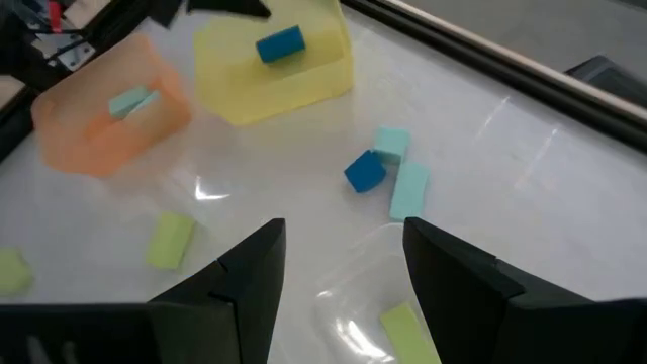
Input: If the image is cropped to the columns between its left edge and the light teal block at (407, 202)'s center, is the yellow-green block at (172, 238)'s center inside the crop?
Output: yes
Input: Were the yellow-green block at (172, 238) swapped with the light teal block at (407, 202), would the yellow-green block at (172, 238) move toward the right side of the frame?
Output: yes
Input: Which of the dark blue block at (365, 172) or the yellow-green block at (172, 238) would a wiper moving upward from the image's bottom border reach sooner?
Output: the yellow-green block
